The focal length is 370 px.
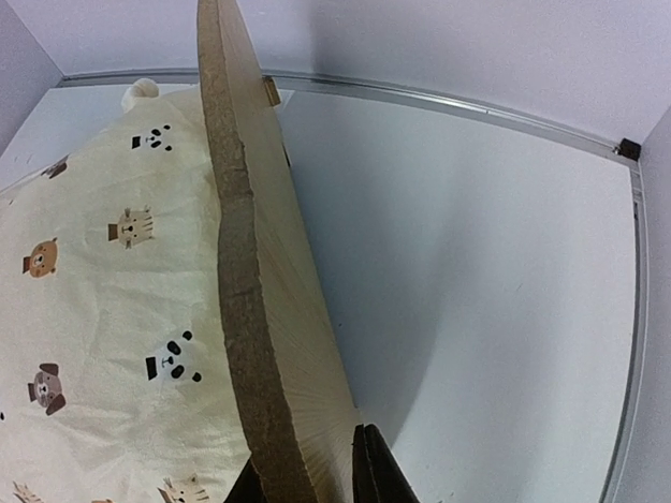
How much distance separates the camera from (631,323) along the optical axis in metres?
0.284

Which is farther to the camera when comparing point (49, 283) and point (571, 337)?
point (571, 337)

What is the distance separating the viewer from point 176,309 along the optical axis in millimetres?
199

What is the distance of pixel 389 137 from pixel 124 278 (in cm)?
31.4

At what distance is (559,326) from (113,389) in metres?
0.359

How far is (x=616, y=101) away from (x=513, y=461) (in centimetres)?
41.8

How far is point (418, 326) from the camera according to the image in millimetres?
318

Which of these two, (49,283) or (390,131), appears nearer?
(49,283)

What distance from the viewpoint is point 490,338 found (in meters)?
0.304

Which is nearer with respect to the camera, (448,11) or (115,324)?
(115,324)

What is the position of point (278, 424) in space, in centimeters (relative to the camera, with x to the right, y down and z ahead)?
(-1.1, 3.3, 6.4)

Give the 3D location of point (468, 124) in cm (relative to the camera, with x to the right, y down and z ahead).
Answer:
(15.8, -15.0, 40.0)

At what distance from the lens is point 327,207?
1.236ft

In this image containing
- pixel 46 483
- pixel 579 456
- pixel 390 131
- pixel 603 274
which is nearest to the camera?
pixel 46 483

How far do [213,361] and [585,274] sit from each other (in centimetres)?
34.4

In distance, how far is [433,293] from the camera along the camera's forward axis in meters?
0.328

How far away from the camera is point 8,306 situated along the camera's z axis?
0.196 meters

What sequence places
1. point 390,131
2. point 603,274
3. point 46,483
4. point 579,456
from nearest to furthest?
point 46,483 → point 579,456 → point 603,274 → point 390,131

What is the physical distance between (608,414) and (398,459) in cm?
20.3

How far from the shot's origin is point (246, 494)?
0.061 meters

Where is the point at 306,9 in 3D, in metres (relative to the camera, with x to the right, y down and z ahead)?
(-0.035, -0.305, 0.395)

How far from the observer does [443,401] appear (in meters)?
0.288

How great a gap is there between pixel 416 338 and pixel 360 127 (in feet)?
0.815
